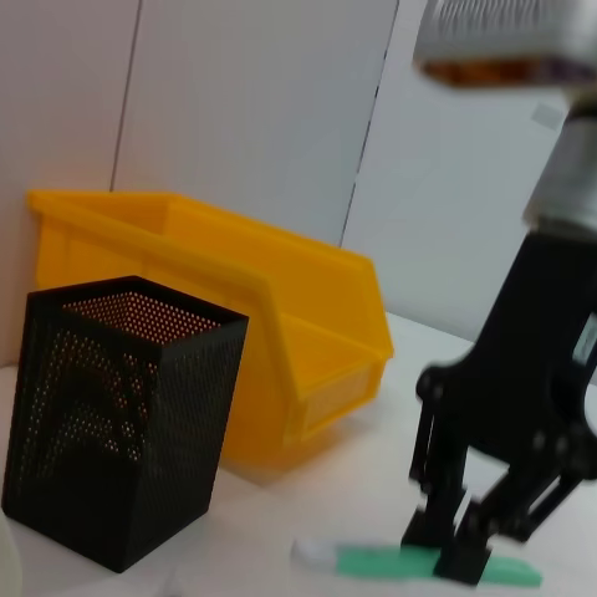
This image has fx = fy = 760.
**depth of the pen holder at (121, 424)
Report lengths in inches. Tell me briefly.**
The pen holder at (121, 424) is at a depth of 12.9 inches.

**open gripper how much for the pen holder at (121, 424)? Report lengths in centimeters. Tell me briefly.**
The width of the pen holder at (121, 424) is 10.0 centimeters.

